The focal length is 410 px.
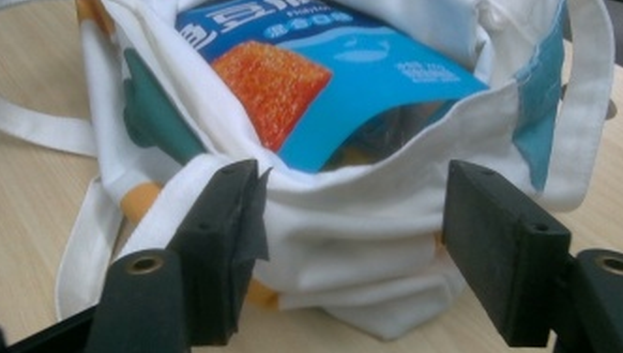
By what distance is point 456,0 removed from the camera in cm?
22.1

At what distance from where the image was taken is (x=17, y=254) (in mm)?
234

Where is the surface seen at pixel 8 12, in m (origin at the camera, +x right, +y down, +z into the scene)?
(-0.284, -0.154, 0.376)

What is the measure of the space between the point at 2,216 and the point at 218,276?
0.25 metres

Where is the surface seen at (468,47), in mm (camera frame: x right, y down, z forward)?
(89, -73, 229)

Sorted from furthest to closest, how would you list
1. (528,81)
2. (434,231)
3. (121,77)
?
(121,77) > (434,231) > (528,81)

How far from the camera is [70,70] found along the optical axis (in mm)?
333

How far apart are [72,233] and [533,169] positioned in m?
0.24

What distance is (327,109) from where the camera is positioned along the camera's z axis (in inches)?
7.38

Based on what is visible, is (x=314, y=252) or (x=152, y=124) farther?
(x=152, y=124)

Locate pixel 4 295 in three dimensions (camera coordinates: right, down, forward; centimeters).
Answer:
(-16.3, 6.3, 21.9)

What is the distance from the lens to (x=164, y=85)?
19.3 cm

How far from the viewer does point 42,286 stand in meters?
0.22

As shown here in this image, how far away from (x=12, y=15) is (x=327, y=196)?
1.286ft

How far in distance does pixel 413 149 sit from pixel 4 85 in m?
0.33

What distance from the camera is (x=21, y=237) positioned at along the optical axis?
24.1cm

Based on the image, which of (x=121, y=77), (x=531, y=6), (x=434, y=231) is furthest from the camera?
(x=121, y=77)

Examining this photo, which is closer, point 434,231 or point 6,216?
point 434,231

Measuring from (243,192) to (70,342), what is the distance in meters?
0.04

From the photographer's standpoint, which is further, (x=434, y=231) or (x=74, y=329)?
(x=434, y=231)

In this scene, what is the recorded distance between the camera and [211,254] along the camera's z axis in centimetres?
6.8

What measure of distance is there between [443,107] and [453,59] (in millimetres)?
58

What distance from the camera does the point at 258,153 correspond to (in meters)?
0.18
